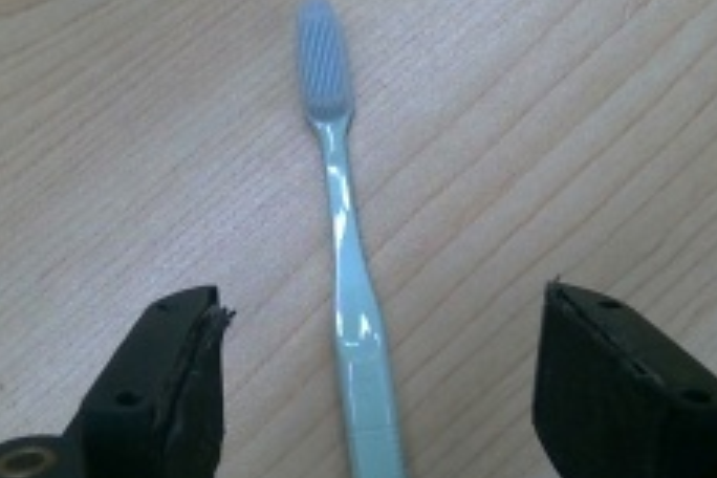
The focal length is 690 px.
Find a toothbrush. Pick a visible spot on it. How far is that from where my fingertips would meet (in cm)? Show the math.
Where the fingertips would meet: pixel (369, 344), depth ≈ 11.4 cm
Toothbrush: pixel (322, 51), depth ≈ 16.1 cm
Forward = object depth - fingertip depth = 16.1 - 11.4 = 4.7 cm
Right of the fingertips ≈ -0.7 cm
Down from the fingertips ≈ -6.6 cm
Straight-line distance = √(forward² + right² + down²) = √(4.7² + (-0.7)² + (-6.6)²) = 8.1 cm
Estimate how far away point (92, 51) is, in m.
0.174
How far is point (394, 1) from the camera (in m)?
0.169
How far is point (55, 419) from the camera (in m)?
0.175
